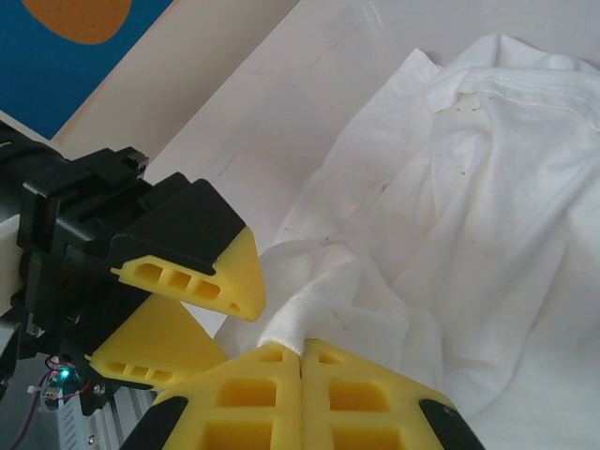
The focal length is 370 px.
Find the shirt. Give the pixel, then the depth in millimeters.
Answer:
[413,216], 294 millimeters

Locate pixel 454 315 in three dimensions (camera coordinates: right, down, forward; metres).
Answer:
(0.107, 0.062, 0.252)

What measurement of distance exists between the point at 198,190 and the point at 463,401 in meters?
0.205

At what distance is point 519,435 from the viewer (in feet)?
0.686

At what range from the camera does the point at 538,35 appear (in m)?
0.338

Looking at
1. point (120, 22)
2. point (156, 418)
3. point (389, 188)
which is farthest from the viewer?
point (120, 22)

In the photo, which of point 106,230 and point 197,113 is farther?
point 197,113

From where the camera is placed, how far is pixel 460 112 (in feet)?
1.062

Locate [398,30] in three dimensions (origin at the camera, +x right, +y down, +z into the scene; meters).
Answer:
(0.125, -0.241, 0.453)

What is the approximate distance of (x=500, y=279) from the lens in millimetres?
235

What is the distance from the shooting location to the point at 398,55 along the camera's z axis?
43.1 cm

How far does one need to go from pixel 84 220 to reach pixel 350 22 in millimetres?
509

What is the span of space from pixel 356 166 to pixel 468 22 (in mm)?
203

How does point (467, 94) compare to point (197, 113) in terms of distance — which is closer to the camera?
point (467, 94)

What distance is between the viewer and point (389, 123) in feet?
1.232

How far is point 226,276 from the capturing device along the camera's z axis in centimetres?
14.4

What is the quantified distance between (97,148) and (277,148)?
384 mm

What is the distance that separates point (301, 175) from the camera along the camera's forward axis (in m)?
0.421
